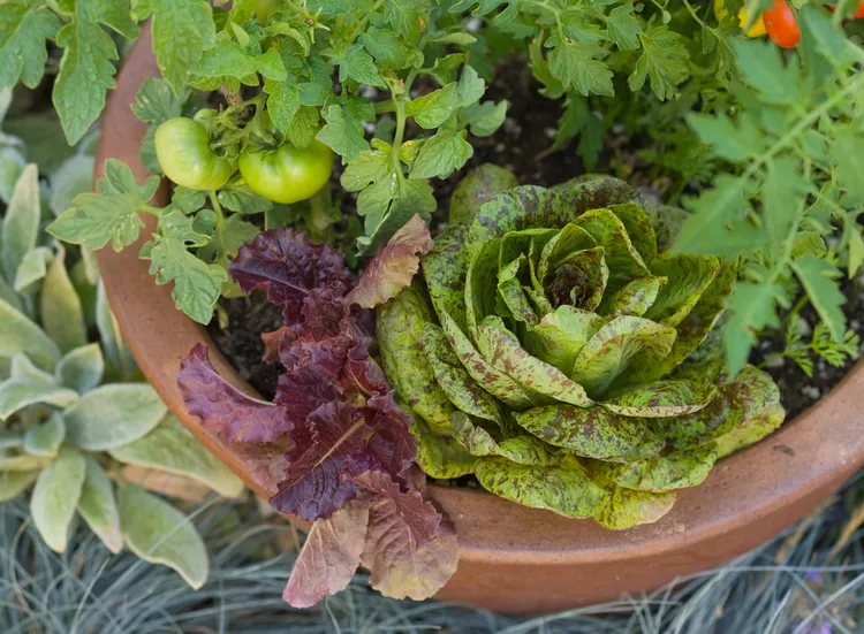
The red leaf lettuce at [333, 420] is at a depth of 823 millimetres.
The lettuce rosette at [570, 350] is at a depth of 802 millimetres.
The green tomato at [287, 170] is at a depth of 835 millimetres.
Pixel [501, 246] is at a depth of 822 millimetres.
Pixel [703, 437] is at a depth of 859 millimetres.
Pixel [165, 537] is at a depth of 1055 millimetres.
